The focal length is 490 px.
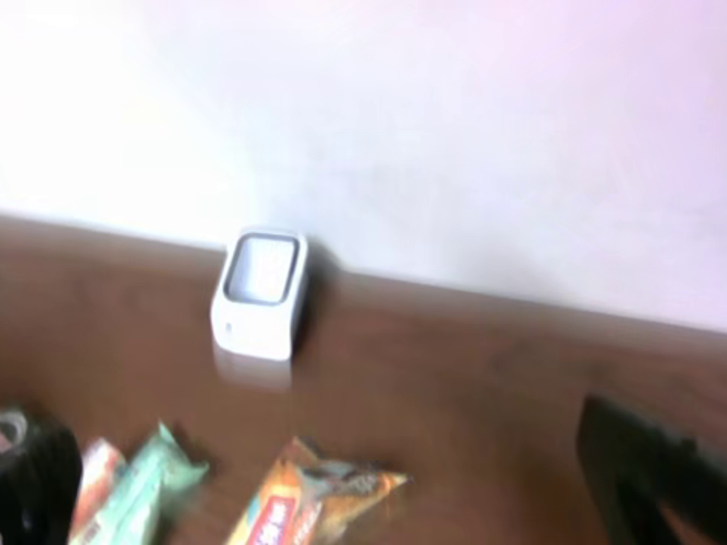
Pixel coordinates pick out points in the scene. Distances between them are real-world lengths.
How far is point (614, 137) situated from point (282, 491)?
368 mm

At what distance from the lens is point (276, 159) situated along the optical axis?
501mm

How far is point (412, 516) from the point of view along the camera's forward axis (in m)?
0.402

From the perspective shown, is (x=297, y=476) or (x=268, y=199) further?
(x=268, y=199)

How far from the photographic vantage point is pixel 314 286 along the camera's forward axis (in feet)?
1.881

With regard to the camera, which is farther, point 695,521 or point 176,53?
point 176,53

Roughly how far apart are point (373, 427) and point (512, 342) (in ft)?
0.560

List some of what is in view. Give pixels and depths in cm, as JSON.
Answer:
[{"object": "pale wall", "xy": [439, 123], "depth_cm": 42.7}]

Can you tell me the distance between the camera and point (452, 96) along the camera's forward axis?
405 millimetres

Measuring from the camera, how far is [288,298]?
470mm

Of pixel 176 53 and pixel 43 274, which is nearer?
pixel 176 53

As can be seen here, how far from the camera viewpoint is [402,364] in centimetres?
50.1

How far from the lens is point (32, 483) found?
0.244ft

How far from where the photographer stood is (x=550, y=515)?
0.404 metres

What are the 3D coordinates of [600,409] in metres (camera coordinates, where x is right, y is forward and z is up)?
(0.042, 0.092, -0.024)

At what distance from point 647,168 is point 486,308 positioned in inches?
8.02

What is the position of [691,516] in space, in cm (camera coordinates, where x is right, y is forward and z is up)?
(4.5, 7.2, -3.4)

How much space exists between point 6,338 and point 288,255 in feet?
1.160
